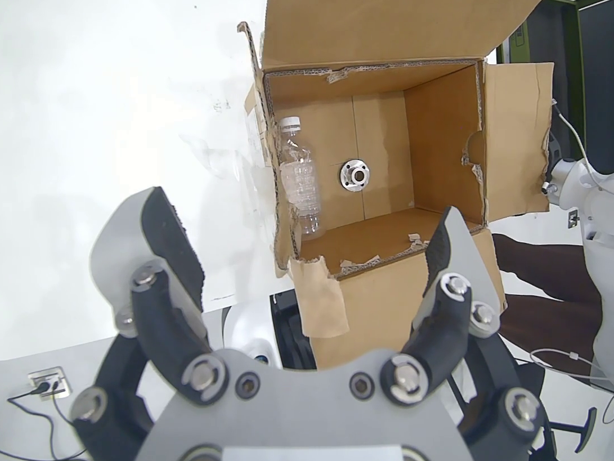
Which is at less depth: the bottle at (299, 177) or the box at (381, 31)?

the box

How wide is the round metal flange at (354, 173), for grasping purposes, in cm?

5.3 cm

